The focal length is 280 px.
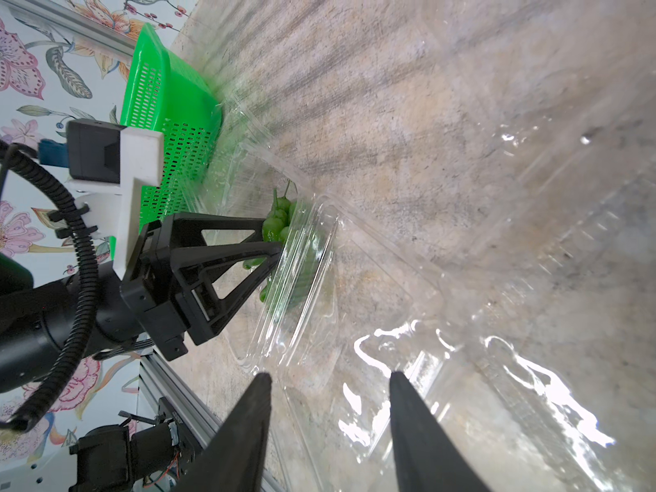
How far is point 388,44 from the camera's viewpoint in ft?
0.714

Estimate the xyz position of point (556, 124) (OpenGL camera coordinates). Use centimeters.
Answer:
(12.0, 6.0, -14.2)

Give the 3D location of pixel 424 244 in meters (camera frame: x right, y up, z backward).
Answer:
(0.067, 0.001, -0.190)

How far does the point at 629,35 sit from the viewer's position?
12.4cm

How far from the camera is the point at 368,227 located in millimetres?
224

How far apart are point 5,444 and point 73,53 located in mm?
796

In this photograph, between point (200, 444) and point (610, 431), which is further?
point (200, 444)

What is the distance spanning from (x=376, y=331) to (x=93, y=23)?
88.2cm

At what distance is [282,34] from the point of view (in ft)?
1.069

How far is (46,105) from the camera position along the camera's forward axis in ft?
1.936

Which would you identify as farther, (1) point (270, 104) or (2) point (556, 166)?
(1) point (270, 104)

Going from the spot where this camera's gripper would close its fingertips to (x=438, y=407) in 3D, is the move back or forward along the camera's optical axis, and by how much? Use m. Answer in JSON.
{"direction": "forward", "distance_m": 0.083}

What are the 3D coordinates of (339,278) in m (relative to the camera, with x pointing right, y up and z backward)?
(0.010, -0.026, -0.245)

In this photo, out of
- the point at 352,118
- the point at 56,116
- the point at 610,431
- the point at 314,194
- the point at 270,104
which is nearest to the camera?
the point at 610,431

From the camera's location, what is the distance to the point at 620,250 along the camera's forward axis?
125mm

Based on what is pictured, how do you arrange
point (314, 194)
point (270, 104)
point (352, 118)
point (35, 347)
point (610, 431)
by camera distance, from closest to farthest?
point (610, 431), point (35, 347), point (352, 118), point (314, 194), point (270, 104)

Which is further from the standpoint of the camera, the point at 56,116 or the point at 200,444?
the point at 56,116

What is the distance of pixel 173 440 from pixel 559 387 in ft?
1.834

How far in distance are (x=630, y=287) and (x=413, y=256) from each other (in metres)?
0.105

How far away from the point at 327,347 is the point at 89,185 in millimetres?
203

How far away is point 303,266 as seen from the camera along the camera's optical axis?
28.0cm

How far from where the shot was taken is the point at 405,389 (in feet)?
0.278

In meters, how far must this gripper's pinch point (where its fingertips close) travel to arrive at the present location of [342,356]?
0.148

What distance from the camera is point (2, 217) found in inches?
21.74

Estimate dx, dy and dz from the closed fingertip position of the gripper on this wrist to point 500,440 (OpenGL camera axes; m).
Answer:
(0.095, -0.053, -0.059)

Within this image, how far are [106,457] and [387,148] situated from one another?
1.818ft

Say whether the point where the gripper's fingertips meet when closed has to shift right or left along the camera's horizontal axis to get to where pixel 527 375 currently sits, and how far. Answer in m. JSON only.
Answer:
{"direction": "right", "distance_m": 0.105}
